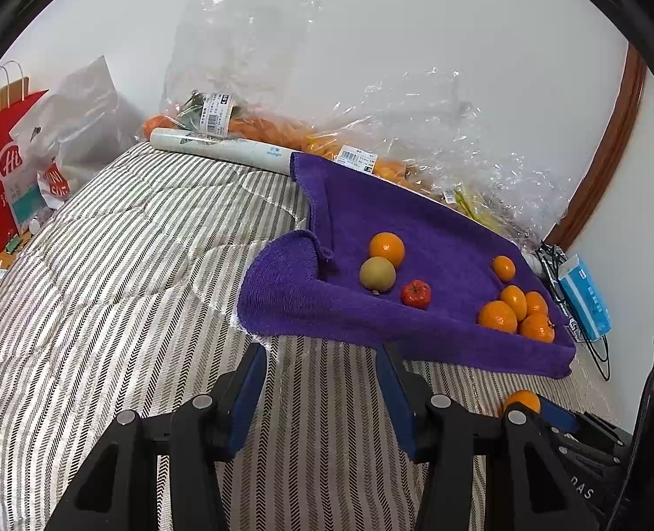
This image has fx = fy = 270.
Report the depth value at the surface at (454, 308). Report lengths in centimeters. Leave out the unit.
23.2
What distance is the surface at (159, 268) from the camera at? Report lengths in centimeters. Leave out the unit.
16.4
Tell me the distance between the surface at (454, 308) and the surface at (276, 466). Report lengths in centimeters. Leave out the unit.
20.2
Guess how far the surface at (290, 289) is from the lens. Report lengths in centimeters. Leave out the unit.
14.5
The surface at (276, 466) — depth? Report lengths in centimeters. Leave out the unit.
10.2
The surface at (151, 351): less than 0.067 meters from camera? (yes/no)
no
